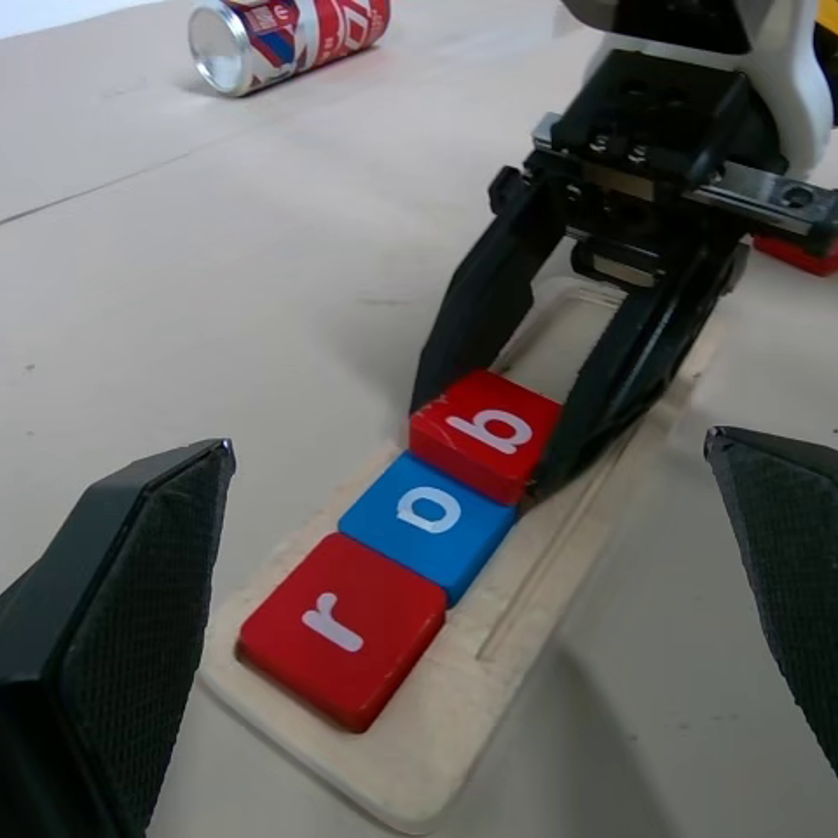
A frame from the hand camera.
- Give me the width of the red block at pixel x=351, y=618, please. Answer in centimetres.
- 3.1 cm
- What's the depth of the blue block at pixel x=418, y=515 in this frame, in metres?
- 0.153 m
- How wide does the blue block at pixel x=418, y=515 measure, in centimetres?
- 3.1 cm
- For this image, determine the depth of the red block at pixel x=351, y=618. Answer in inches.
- 5.3 in
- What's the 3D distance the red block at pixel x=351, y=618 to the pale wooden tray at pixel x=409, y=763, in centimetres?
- 2.8 cm
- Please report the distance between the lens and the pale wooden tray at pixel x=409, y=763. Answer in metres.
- 0.119 m
